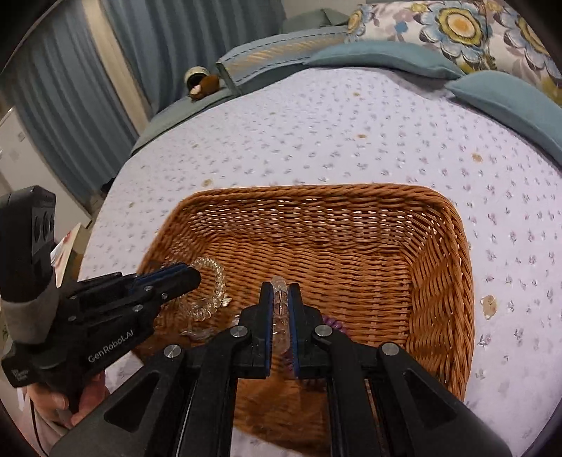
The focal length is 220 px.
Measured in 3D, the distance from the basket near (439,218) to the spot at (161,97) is 224.3cm.
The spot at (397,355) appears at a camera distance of 6.1cm.
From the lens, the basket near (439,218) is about 13.1cm away.
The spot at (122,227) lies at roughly 37.1cm from the camera.
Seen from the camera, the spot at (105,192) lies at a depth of 187.5cm.
